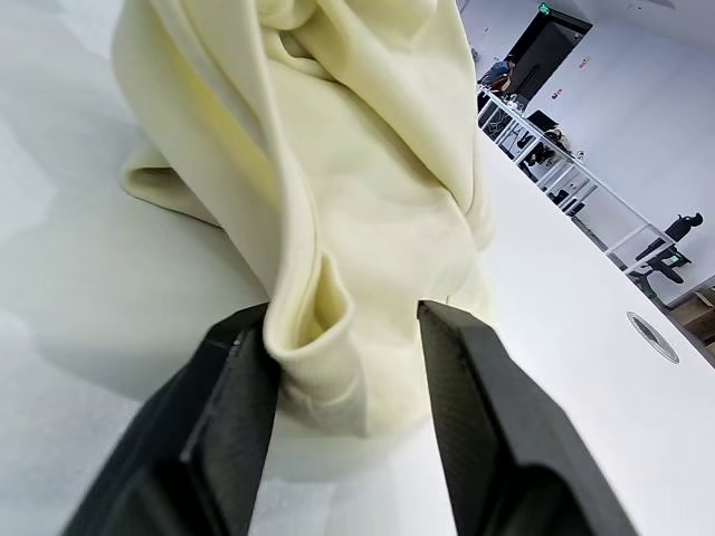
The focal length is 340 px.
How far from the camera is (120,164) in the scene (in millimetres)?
119

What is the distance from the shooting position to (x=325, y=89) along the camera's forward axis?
12.5cm

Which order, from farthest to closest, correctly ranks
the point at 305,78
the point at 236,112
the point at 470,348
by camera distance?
the point at 305,78 → the point at 236,112 → the point at 470,348

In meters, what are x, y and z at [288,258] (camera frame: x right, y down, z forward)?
(-0.016, -0.007, 0.079)

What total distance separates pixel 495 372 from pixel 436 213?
0.108m

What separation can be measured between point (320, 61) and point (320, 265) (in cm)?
8.4

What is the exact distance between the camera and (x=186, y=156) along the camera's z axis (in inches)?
4.04

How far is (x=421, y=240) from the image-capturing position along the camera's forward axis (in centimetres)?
15.0

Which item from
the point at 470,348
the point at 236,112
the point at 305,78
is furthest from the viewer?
the point at 305,78

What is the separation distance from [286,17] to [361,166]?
0.173 feet

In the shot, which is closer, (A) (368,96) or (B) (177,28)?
(B) (177,28)

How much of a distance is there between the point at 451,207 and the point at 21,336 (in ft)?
0.507

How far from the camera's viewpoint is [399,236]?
0.143 meters

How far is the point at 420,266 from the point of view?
145 mm

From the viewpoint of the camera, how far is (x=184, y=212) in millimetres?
116

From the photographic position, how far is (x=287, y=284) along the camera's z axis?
0.077 meters

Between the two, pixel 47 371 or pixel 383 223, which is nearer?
pixel 47 371

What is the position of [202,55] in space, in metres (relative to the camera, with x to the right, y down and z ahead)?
(-0.038, -0.057, 0.084)

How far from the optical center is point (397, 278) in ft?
0.438

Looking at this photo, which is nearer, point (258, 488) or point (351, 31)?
point (258, 488)

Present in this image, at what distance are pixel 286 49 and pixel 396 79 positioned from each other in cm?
4.0

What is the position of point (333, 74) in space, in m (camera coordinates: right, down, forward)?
(-0.008, -0.077, 0.124)
